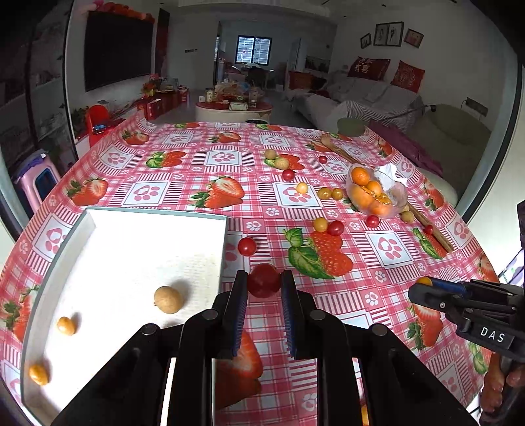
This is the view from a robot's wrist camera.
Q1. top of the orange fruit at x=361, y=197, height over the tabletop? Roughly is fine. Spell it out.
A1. five centimetres

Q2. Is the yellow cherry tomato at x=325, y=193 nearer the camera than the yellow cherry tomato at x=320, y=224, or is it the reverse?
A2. the yellow cherry tomato at x=320, y=224

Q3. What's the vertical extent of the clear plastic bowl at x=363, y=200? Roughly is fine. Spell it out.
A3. four centimetres

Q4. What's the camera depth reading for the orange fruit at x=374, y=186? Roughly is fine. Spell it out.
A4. thirty-four centimetres

